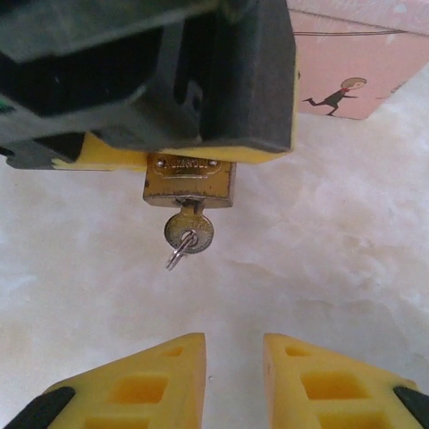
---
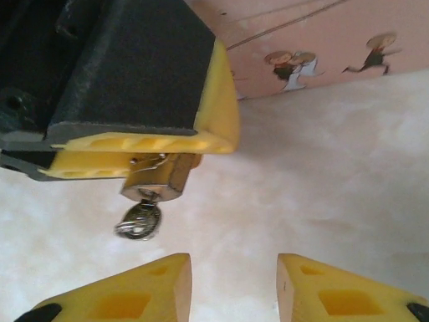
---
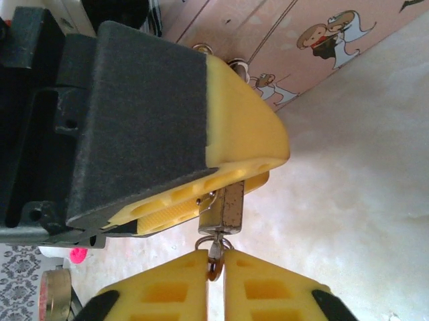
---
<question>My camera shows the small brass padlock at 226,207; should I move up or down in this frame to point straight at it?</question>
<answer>up</answer>
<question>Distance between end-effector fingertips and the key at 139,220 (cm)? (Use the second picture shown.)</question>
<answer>approximately 4.2 cm</answer>
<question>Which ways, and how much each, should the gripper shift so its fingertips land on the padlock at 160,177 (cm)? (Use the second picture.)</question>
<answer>left 2.6 cm, up 1.1 cm, forward 3.2 cm</answer>
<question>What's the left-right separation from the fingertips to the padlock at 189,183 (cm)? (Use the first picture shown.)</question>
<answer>left 1.4 cm</answer>
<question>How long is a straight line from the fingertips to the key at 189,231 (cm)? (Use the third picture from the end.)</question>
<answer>approximately 4.3 cm</answer>
